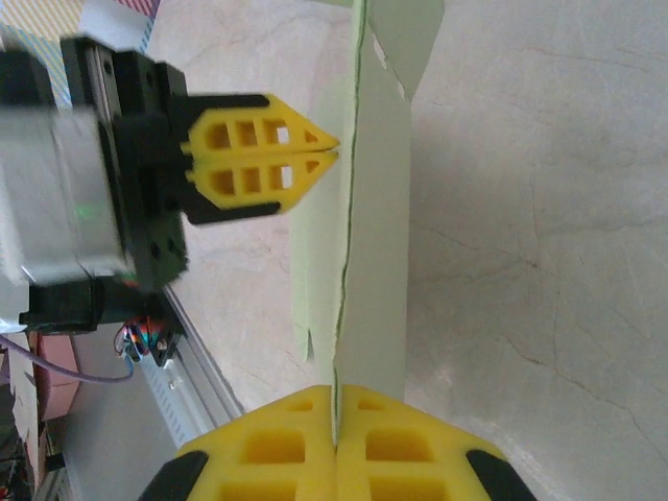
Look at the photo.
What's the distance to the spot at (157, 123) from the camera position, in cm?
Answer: The camera is 15.9 centimeters from the spot at (157, 123).
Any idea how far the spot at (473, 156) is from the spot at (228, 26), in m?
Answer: Looks like 0.348 meters.
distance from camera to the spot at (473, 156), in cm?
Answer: 26.0 centimeters.
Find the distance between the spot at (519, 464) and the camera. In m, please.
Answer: It's about 0.232 meters away.
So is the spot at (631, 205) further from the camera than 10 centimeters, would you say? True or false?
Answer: True.
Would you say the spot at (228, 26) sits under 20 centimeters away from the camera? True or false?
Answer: False.
